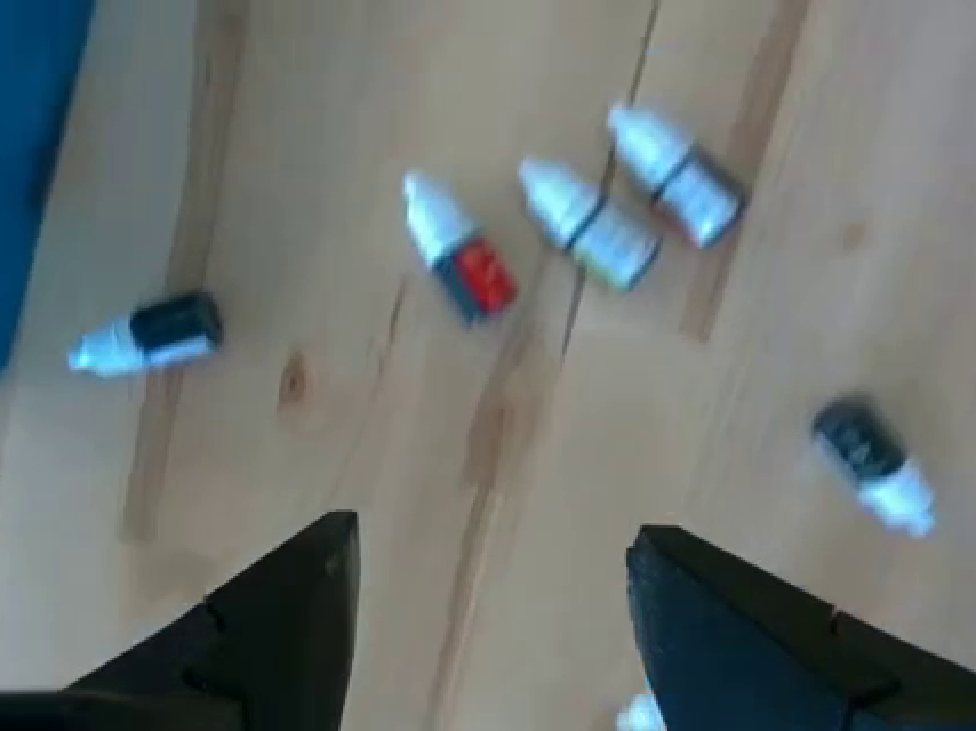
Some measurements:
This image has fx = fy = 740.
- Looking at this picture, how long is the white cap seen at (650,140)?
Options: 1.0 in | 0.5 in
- 1.0 in
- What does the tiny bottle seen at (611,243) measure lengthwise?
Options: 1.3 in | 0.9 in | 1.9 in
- 1.9 in
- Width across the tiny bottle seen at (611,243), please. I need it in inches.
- 0.8 in
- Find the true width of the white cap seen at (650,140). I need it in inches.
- 0.7 in
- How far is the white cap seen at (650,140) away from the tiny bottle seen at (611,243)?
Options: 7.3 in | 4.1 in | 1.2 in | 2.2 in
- 1.2 in
